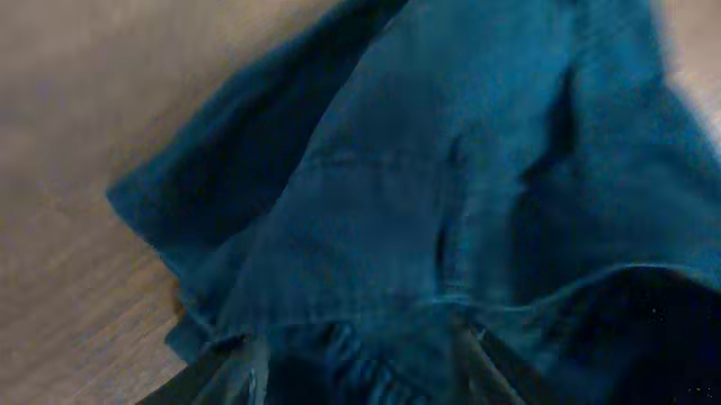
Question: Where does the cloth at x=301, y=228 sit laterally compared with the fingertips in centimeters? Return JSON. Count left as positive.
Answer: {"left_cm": 1.7}

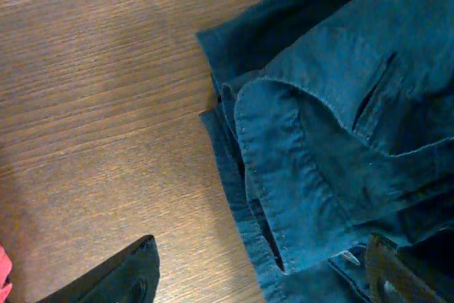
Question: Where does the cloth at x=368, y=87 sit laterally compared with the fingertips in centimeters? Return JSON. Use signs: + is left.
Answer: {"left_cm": -6.0}

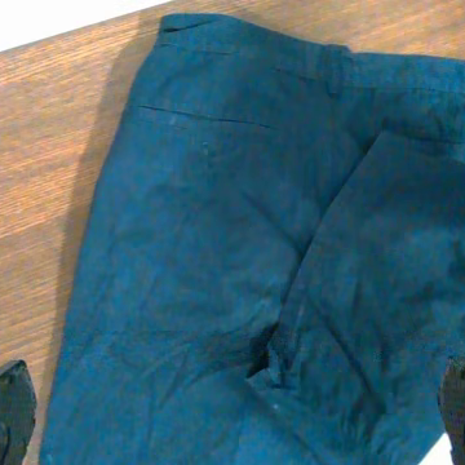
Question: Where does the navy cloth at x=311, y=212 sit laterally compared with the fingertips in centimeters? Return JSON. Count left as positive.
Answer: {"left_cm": -6.4}

